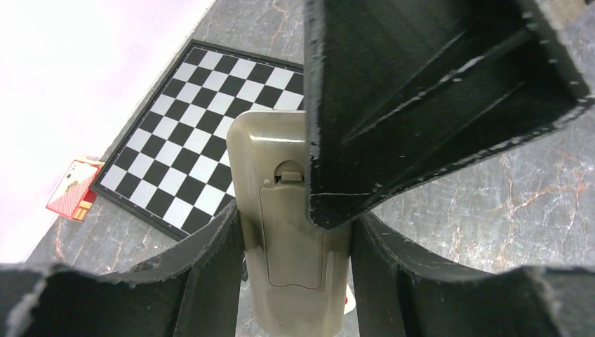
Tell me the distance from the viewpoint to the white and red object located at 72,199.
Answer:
0.481m
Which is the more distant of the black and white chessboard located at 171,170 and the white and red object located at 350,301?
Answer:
The black and white chessboard
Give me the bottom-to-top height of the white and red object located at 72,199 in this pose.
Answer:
0.020m
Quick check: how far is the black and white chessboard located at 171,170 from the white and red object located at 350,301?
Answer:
0.313m
